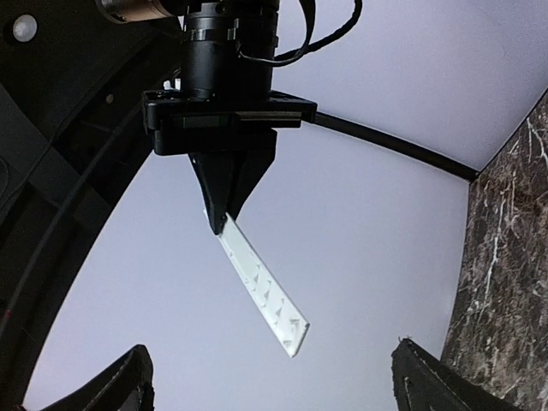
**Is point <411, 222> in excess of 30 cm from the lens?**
yes

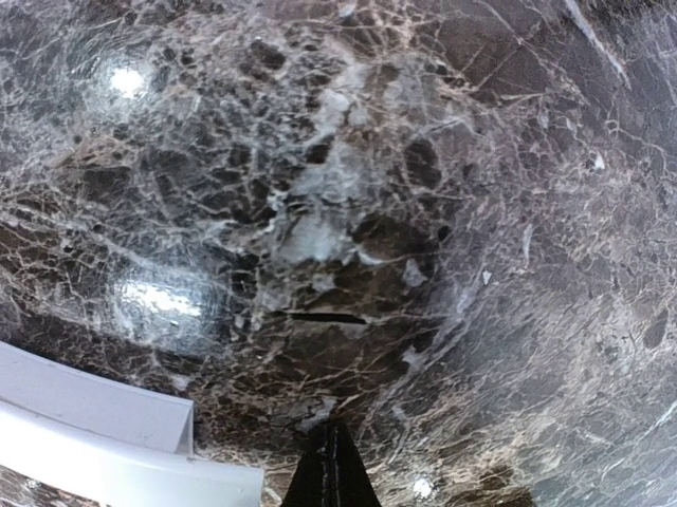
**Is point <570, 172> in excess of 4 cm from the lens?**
yes

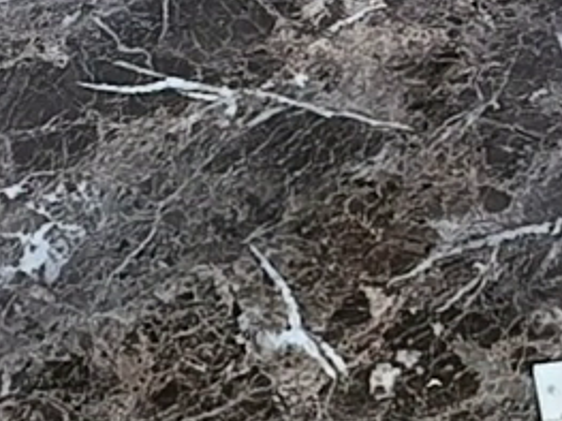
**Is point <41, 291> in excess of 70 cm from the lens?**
no

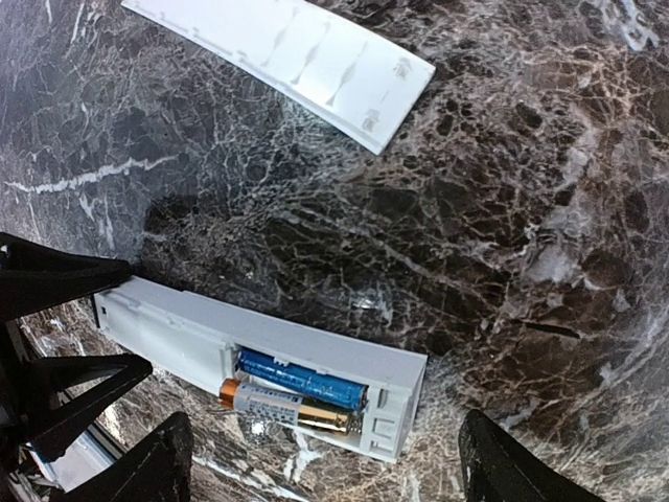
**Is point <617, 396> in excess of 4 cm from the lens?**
yes

